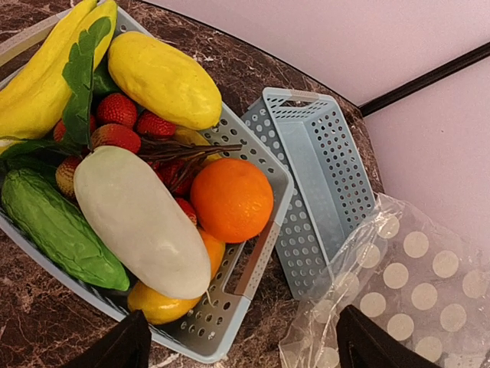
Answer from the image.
- Can you estimate how wide the food at pixel column 232, row 197 actually is? Round it. Use a full sentence.
- The true width of the food at pixel column 232, row 197 is 7 cm.
- Q: distance between the food at pixel column 232, row 197 and the yellow fruit at pixel column 158, row 77? Round it. Reply in plain English.
- Straight-line distance, the food at pixel column 232, row 197 to the yellow fruit at pixel column 158, row 77: 11 cm.
